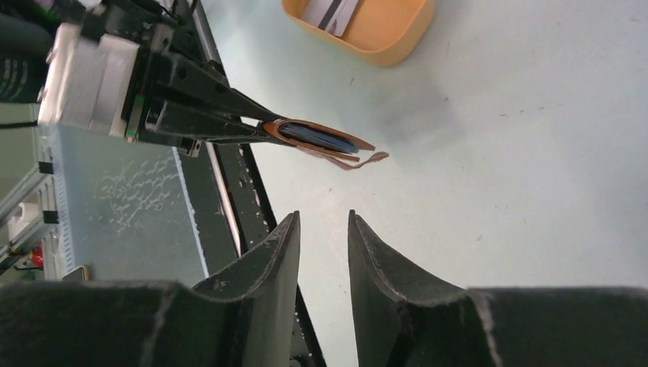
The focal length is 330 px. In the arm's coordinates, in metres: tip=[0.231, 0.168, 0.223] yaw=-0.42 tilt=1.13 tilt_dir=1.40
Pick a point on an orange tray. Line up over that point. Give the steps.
Orange tray: pixel (390, 22)
Where the gripper would land: (422, 231)
Gap right in the image ≈ -0.022 m
Gap up in the image ≈ 0.241 m
Image right, in the arm's axes = (cos(yaw), sin(yaw)) = (cos(-0.42), sin(-0.42)) = (0.913, -0.408)
Image up, in the arm's axes = (-sin(yaw), cos(yaw)) = (0.408, 0.913)
Move = gap right · image right + gap up · image up = -0.022 · (0.913, -0.408) + 0.241 · (0.408, 0.913) = (0.078, 0.229) m
Goal = tip + move = (0.231, 0.168) + (0.078, 0.229) = (0.309, 0.397) m
Length of the move = √(0.078² + 0.229²) = 0.242 m
Lined up to begin with (within 0.02 m)? 0.242 ≥ 0.02, so no
